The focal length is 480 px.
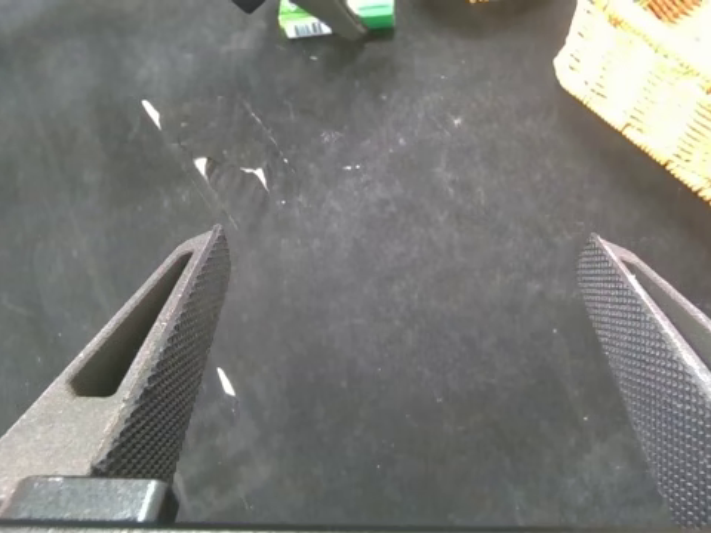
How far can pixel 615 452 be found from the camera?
8.52 inches

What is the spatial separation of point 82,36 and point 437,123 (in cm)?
30.2

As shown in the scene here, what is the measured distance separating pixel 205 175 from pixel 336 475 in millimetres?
204

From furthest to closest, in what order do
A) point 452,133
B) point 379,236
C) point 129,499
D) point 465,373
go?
point 452,133
point 379,236
point 465,373
point 129,499

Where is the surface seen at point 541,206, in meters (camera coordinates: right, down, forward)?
(0.107, -0.034, 0.273)

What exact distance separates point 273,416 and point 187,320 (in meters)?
0.157

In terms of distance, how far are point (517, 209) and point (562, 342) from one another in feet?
0.263

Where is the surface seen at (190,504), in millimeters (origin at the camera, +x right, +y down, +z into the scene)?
(-81, 117, 237)

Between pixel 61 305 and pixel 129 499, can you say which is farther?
pixel 61 305

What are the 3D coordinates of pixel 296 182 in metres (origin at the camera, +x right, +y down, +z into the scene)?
(-0.037, -0.053, 0.306)

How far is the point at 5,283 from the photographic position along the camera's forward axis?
30.9cm

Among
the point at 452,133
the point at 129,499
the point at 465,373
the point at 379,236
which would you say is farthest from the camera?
the point at 452,133

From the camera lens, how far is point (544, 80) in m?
0.308

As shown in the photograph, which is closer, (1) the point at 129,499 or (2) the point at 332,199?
(1) the point at 129,499

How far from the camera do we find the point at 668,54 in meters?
0.224

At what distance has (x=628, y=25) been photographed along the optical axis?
0.233m

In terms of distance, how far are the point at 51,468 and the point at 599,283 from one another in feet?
0.411

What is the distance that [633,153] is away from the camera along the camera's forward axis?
0.276 meters

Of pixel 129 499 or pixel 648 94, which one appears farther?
pixel 648 94

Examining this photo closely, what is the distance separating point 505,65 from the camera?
0.319 metres

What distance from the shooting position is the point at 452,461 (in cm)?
22.7

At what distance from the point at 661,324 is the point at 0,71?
0.483 meters

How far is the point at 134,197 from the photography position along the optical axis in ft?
1.051
